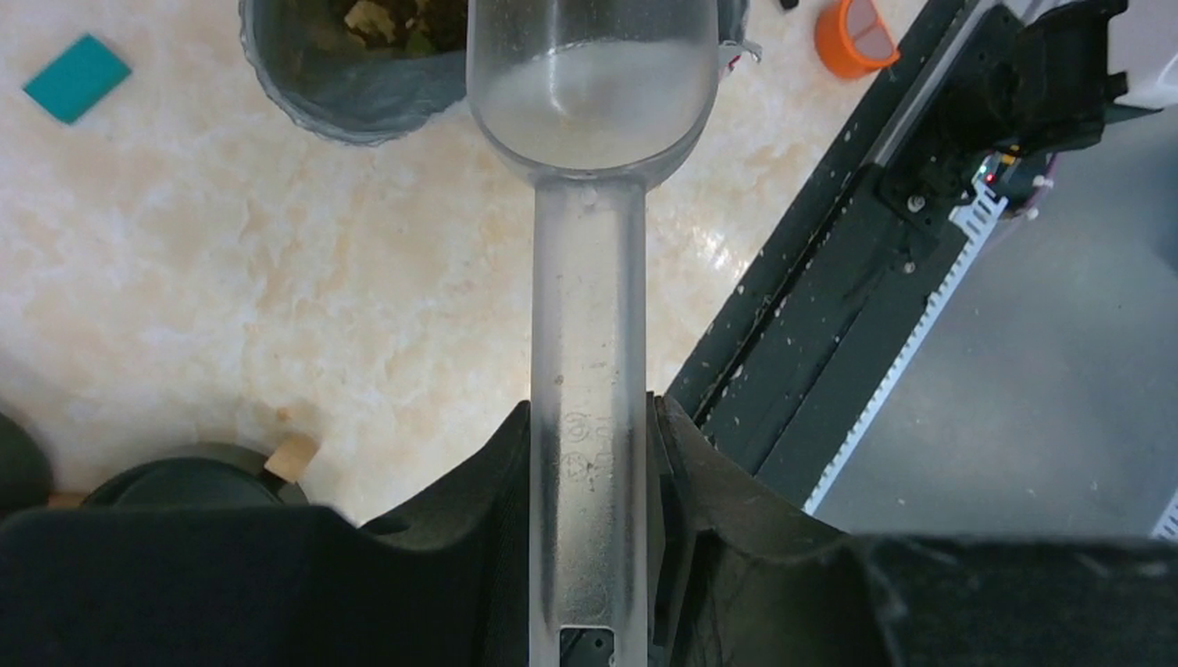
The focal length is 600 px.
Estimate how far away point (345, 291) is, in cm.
40.8
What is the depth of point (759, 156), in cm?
47.2
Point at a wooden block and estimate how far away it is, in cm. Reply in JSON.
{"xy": [289, 455], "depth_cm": 36.6}
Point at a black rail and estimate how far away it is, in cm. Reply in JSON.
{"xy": [835, 348], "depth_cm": 49.6}
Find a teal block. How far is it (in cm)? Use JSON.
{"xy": [77, 77], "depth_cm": 35.1}
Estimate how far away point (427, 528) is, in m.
0.074
